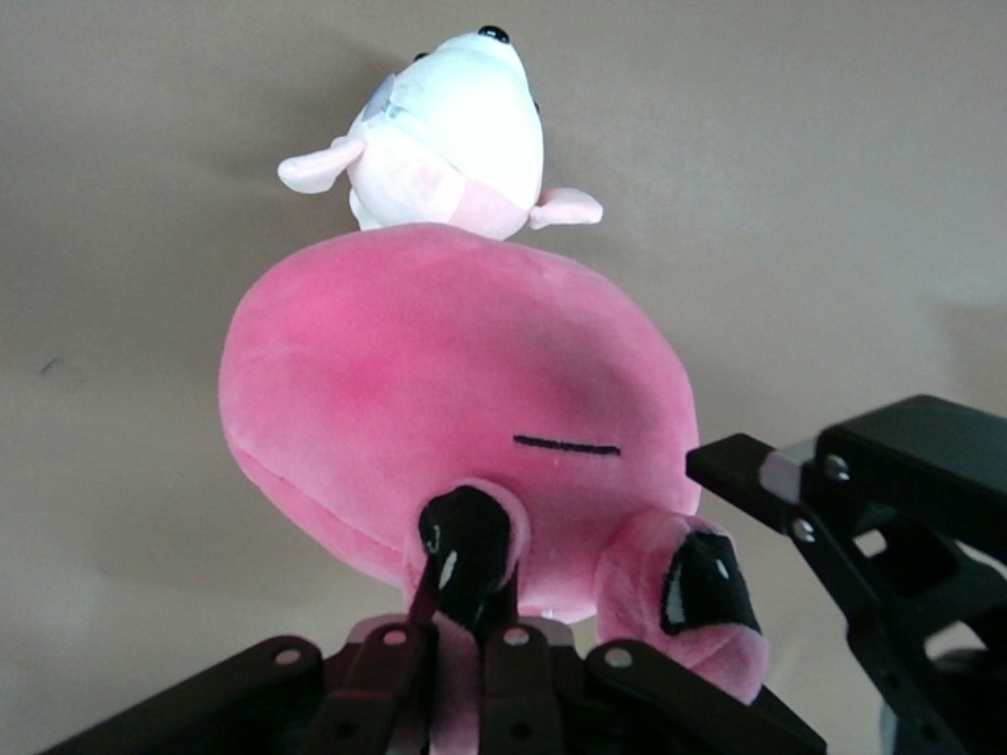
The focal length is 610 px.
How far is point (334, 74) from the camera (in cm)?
40.9
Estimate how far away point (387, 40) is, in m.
0.408
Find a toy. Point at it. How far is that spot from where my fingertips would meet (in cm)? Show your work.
Where the fingertips would meet: pixel (470, 614), depth ~ 16.4 cm
Toy: pixel (446, 394), depth ~ 17.8 cm
Ahead = object depth - fingertip depth = 17.8 - 16.4 = 1.4 cm
Right of the fingertips ~ -0.8 cm
Down from the fingertips ~ -5.9 cm
Total distance = sqrt(ahead**2 + right**2 + down**2) = sqrt(1.4**2 + (-0.8)**2 + (-5.9)**2) = 6.1 cm
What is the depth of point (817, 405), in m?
0.602
